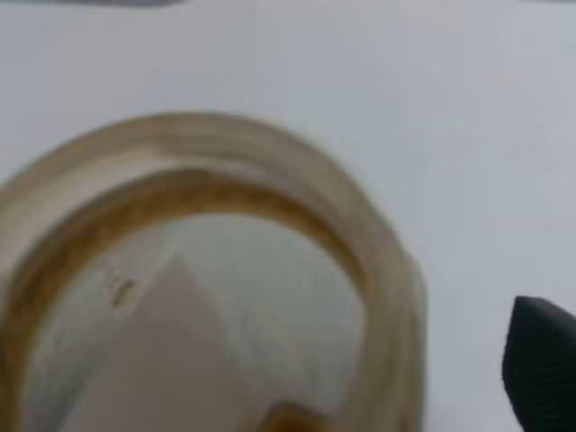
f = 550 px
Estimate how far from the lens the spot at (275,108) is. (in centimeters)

25 cm.

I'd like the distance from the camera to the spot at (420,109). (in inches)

10 in.

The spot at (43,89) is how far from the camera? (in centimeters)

26 cm.

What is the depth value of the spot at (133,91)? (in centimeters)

26 cm.

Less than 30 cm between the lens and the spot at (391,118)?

Yes.

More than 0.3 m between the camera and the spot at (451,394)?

No.

